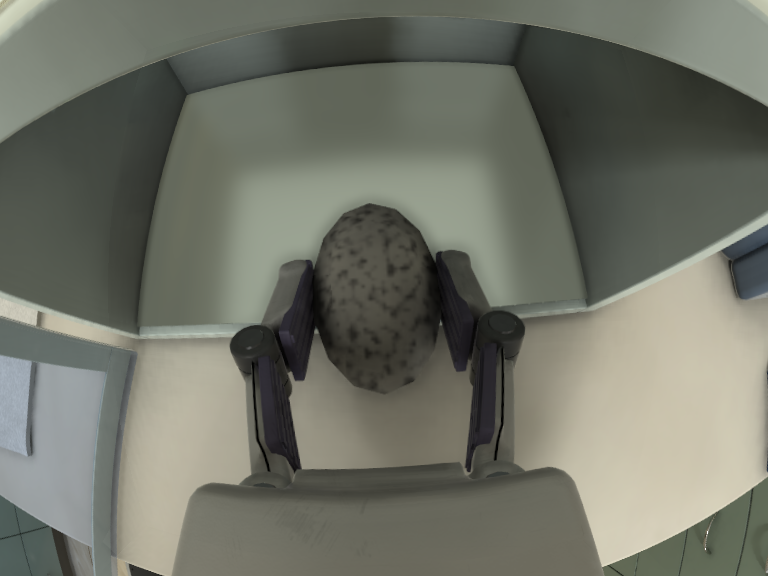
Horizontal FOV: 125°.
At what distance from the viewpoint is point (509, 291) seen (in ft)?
0.54

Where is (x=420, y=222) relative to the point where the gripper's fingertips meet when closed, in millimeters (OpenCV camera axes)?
(22, -37, 39)

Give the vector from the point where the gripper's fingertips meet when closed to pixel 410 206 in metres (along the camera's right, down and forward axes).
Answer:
(0.017, -0.046, 0.042)

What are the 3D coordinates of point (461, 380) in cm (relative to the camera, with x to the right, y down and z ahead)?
(3.8, 4.6, 16.7)

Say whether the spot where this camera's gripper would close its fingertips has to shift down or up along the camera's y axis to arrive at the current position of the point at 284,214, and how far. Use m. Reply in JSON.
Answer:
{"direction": "up", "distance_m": 0.043}

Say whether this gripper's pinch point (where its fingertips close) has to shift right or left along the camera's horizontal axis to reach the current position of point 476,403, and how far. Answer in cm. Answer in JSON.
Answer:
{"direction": "right", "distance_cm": 2.8}

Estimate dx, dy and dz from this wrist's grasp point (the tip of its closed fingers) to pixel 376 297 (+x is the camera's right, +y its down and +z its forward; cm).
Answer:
(0.0, 0.0, -0.8)

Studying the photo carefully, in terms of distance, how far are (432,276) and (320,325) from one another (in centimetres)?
4.8

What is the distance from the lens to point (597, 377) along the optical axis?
0.17m

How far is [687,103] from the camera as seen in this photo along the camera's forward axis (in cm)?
7.5

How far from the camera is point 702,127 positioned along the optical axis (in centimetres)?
7.2

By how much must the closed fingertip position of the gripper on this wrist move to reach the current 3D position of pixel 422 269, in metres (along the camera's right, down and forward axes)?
(0.018, -0.011, -0.003)

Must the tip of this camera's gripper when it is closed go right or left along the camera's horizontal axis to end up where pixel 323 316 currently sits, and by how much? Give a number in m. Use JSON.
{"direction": "left", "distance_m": 0.020}

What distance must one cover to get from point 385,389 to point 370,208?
74 mm

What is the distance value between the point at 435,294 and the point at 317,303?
0.151ft

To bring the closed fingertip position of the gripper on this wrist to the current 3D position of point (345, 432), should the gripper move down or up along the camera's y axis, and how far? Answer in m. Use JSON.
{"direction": "down", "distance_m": 0.067}

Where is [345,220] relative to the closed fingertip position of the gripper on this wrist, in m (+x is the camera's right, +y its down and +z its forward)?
(-0.013, -0.032, 0.007)

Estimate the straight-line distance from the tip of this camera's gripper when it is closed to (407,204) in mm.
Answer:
65

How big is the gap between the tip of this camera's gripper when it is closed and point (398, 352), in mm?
24

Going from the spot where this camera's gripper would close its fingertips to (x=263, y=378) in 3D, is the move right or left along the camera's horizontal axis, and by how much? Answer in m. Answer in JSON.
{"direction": "left", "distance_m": 0.029}
